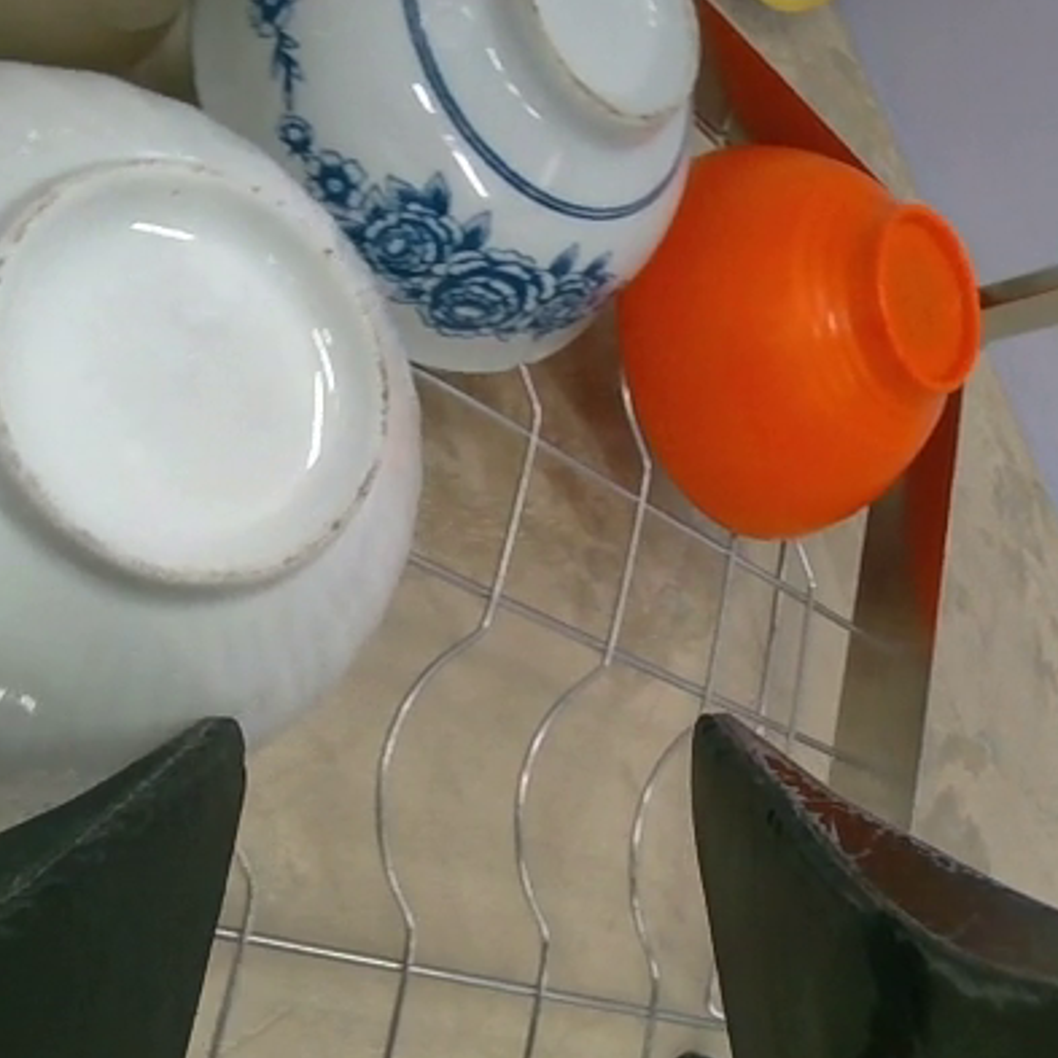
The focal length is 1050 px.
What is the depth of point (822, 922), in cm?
8.2
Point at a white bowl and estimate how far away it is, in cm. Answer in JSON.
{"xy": [36, 469], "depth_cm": 11.7}
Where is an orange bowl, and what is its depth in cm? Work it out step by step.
Location: (803, 313)
Edges: (698, 508), (878, 183)
Size in the image = √((878 − 698)² + (508 − 183)²) = 372 px
True size ≈ 9.4 cm
Depth = focal length × true size ÷ size in the image = 1050 × 9.4 ÷ 372 = 26.5 cm
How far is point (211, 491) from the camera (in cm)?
13.2
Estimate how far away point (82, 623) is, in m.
0.127
